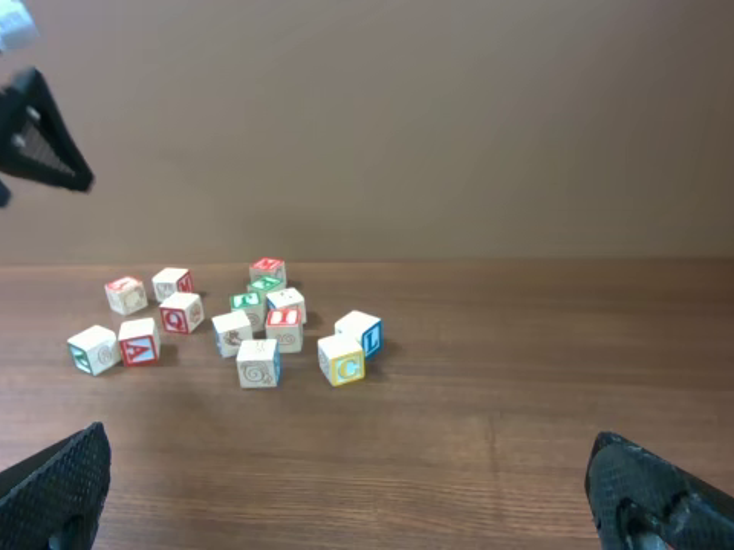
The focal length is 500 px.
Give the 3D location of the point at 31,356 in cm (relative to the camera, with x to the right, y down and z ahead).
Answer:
(-32.0, 7.8, 45.7)

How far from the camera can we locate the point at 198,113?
56.9cm

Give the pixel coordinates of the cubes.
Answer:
[265, 320]

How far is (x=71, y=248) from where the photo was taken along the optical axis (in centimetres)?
65.2

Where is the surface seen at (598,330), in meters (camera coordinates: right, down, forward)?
(0.217, 0.052, 0.473)

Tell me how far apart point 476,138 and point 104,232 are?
1.596ft

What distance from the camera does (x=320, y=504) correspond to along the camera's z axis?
30.5 centimetres

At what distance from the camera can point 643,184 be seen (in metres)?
0.585

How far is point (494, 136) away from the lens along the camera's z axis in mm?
568

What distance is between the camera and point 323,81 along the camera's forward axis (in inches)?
21.60

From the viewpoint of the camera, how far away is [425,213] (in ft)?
2.002

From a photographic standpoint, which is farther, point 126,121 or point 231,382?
point 126,121

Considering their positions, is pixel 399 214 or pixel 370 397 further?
pixel 399 214

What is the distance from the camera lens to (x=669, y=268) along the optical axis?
593 millimetres

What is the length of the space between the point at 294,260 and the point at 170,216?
0.168m

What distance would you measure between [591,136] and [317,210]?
0.326 metres

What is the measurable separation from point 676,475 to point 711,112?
611mm

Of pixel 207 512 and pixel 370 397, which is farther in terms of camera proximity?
pixel 370 397
